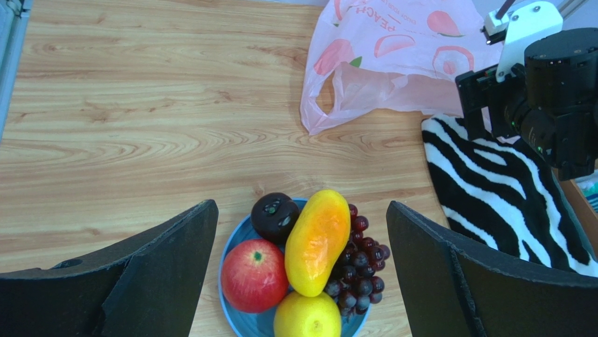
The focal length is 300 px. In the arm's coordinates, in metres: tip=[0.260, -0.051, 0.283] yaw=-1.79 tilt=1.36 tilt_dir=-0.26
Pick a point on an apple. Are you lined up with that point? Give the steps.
Apple: at (254, 280)
Spot straight below the gripper: (260, 272)
Error right in the picture: about -0.006 m
Error up in the picture: about -0.007 m
Picture right, in the arm's axes = (cos(yaw), sin(yaw)) = (cos(-1.79), sin(-1.79)) = (-0.217, -0.976)
Picture up, in the arm's axes = (-sin(yaw), cos(yaw)) = (0.976, -0.217)
Move = error right * picture right + error up * picture up = -0.006 * (-0.217, -0.976) + (-0.007) * (0.976, -0.217) = (-0.006, 0.007) m
New position = tip + move = (0.260, -0.051) + (-0.006, 0.007) = (0.254, -0.044) m
Distance to move = sqrt((-0.006)^2 + 0.007^2) = 0.009 m
Lined up (within 0.02 m)? 0.009 < 0.02, so yes
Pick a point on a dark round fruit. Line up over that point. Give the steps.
Dark round fruit: at (376, 281)
Spot straight below the gripper: (260, 272)
Error right in the picture: about 0.141 m
Error up in the picture: about -0.001 m
Picture right, in the arm's axes = (cos(yaw), sin(yaw)) = (cos(-1.79), sin(-1.79)) = (-0.217, -0.976)
Picture up, in the arm's axes = (-sin(yaw), cos(yaw)) = (0.976, -0.217)
Move = error right * picture right + error up * picture up = 0.141 * (-0.217, -0.976) + (-0.001) * (0.976, -0.217) = (-0.032, -0.137) m
New position = tip + move = (0.260, -0.051) + (-0.032, -0.137) = (0.228, -0.188) m
Distance to move = sqrt((-0.032)^2 + (-0.137)^2) = 0.141 m
Lined up to begin with (within 0.02 m)? 0.141 >= 0.02, so no
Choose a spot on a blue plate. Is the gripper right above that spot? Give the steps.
Blue plate: at (250, 324)
Spot straight below the gripper: (260, 272)
Error right in the picture: about -0.001 m
Error up in the picture: about -0.049 m
Picture right, in the arm's axes = (cos(yaw), sin(yaw)) = (cos(-1.79), sin(-1.79)) = (-0.217, -0.976)
Picture up, in the arm's axes = (-sin(yaw), cos(yaw)) = (0.976, -0.217)
Move = error right * picture right + error up * picture up = -0.001 * (-0.217, -0.976) + (-0.049) * (0.976, -0.217) = (-0.048, 0.012) m
New position = tip + move = (0.260, -0.051) + (-0.048, 0.012) = (0.212, -0.039) m
Distance to move = sqrt((-0.048)^2 + 0.012^2) = 0.049 m
Lined up (within 0.02 m)? 0.049 >= 0.02, so no
